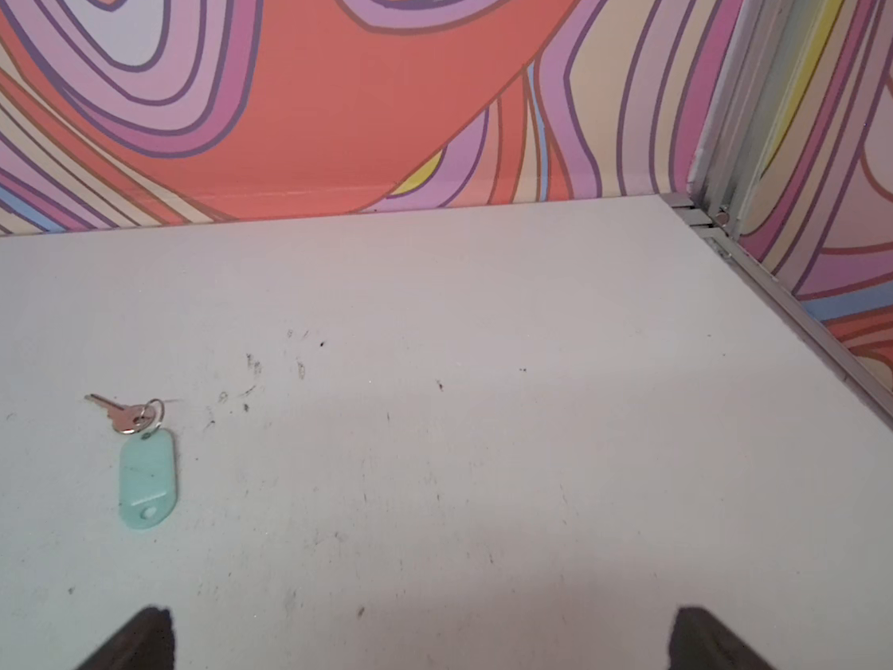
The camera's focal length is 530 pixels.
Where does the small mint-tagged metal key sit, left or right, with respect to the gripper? Left.
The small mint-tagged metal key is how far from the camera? 23.2 cm.
